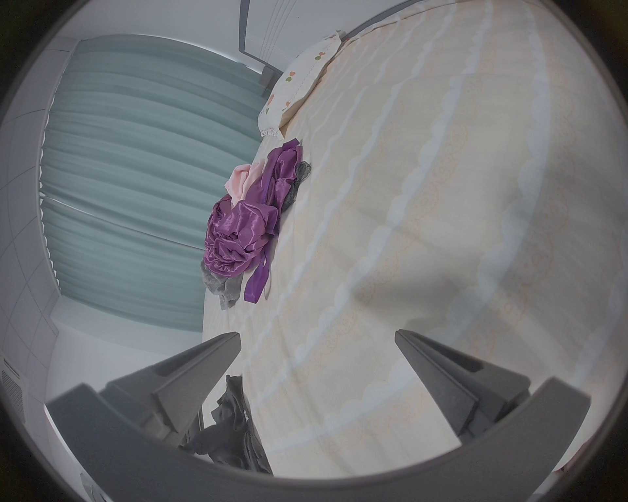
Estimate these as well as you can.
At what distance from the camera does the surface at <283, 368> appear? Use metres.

0.181 m.

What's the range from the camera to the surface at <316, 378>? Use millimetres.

137 mm.

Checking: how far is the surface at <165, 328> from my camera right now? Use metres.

1.940 m.

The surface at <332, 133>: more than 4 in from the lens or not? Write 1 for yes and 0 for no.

1

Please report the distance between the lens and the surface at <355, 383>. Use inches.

4.2 in.

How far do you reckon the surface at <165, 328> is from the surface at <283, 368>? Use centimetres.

301.7 cm.

